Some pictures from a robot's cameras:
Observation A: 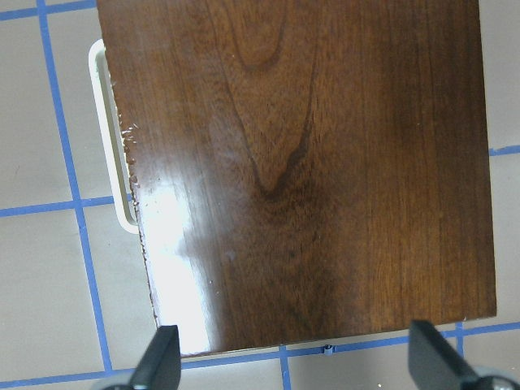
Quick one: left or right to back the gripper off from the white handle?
Right.

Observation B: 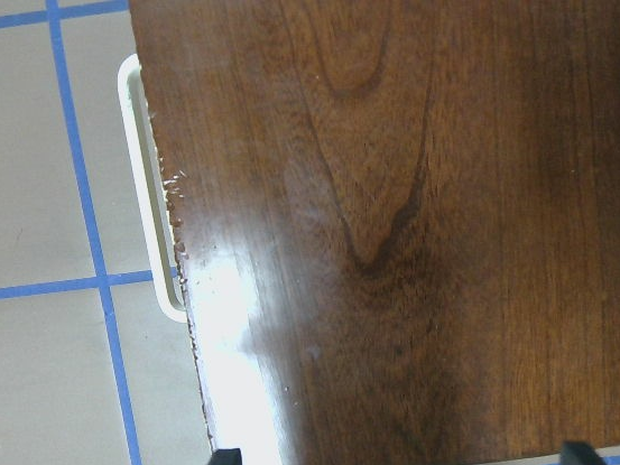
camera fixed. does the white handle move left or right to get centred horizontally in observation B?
Right.

